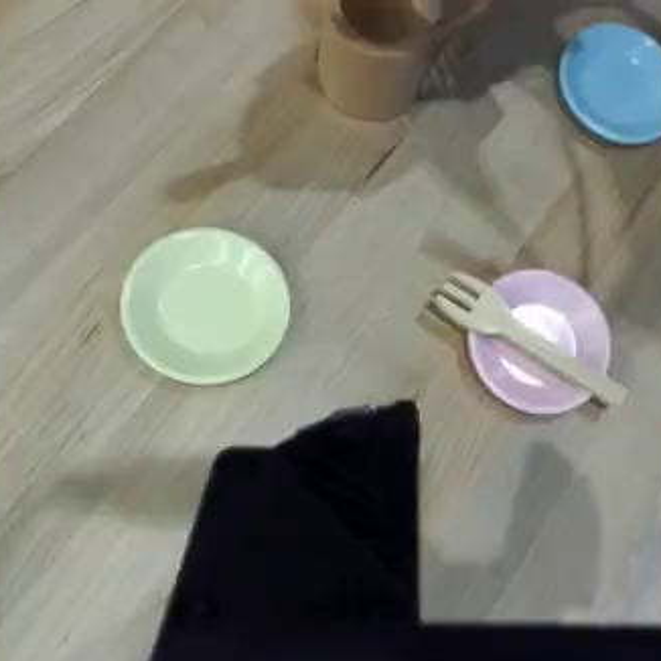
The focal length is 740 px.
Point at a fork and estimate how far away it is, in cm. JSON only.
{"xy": [471, 305], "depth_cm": 38.0}
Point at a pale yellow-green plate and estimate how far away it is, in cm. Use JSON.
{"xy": [205, 292], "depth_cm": 36.6}
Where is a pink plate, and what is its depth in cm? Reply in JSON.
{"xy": [552, 305], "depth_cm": 40.0}
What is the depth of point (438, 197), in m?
0.409
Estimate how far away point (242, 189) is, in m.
0.387
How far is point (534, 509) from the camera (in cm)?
38.2
